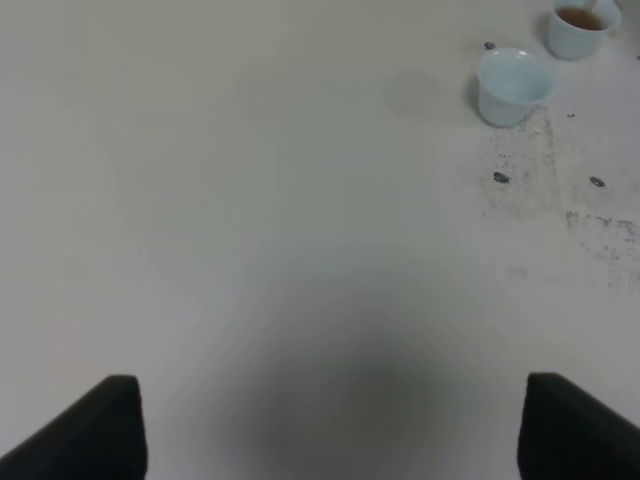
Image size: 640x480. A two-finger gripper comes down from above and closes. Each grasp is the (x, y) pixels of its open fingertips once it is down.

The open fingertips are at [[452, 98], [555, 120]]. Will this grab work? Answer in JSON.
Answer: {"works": true}

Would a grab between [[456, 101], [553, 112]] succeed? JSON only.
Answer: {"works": true}

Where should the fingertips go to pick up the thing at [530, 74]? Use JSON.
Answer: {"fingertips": [[456, 82], [557, 119]]}

